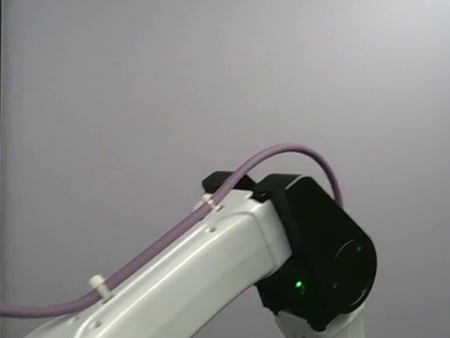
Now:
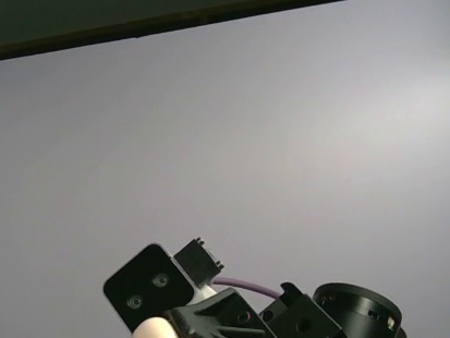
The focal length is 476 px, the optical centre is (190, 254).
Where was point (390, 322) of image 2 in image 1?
moved
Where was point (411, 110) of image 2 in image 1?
out of view
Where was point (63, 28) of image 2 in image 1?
out of view
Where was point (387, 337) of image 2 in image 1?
moved
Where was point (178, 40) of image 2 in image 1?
out of view
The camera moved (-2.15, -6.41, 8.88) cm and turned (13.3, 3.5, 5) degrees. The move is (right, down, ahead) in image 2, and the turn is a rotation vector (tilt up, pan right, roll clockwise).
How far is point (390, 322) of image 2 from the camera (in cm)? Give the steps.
Match in image 1: it moved, so can't triangulate
Depth by eye: about 27.4 cm
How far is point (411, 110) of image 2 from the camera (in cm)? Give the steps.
Match in image 1: out of view, so can't triangulate
Depth by eye: about 69.2 cm
